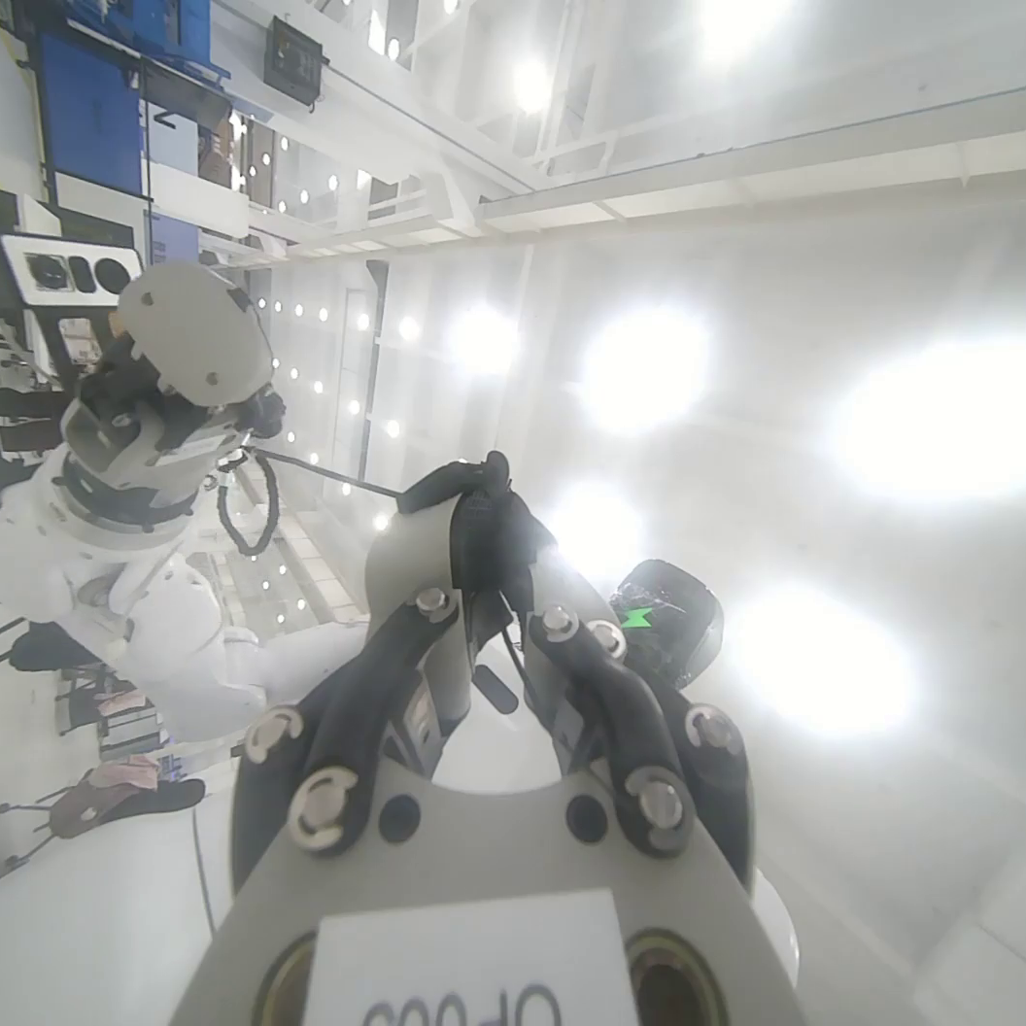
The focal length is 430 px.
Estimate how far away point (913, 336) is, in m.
2.62
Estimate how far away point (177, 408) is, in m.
0.19
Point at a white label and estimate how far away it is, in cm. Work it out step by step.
Location: (547, 960)
Endpoints: (315, 957), (625, 957)
Apparent span = 625 - 315 = 310 px
Physical span ≈ 3.5 cm
Depth = focal length · physical span / apparent span = 430 · 3.5 / 310 = 4.9 cm
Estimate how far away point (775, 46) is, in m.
2.82
